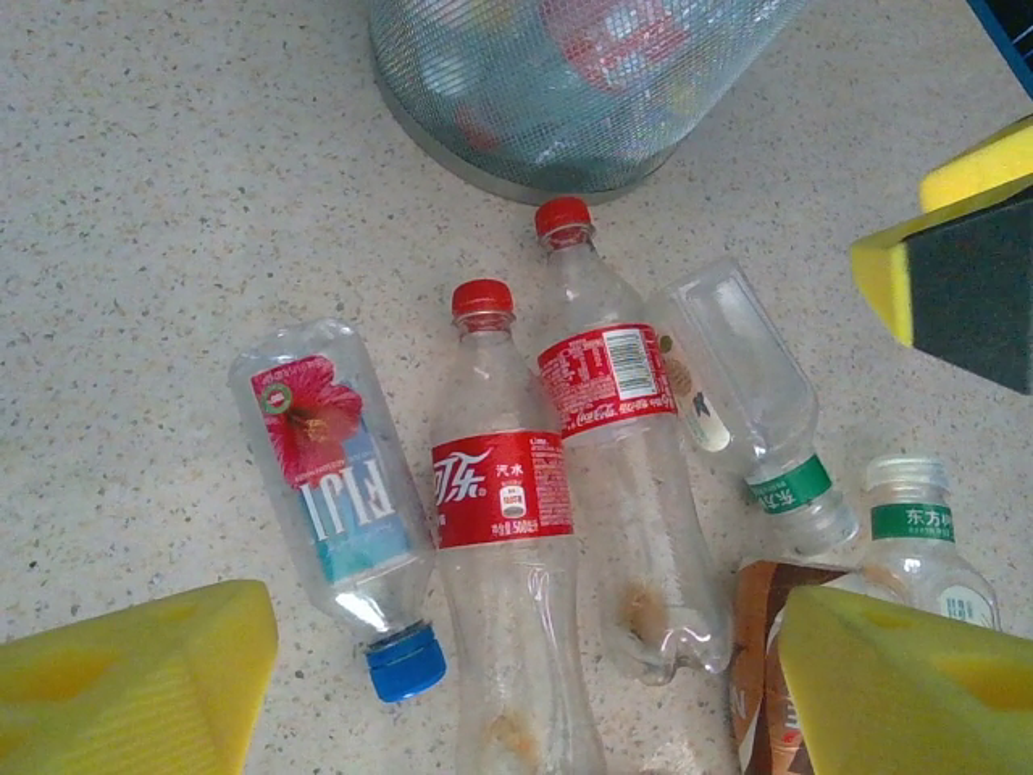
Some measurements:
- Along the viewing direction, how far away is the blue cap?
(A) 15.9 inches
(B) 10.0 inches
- B
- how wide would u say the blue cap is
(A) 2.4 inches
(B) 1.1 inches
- B
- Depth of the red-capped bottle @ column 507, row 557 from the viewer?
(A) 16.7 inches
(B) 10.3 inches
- B
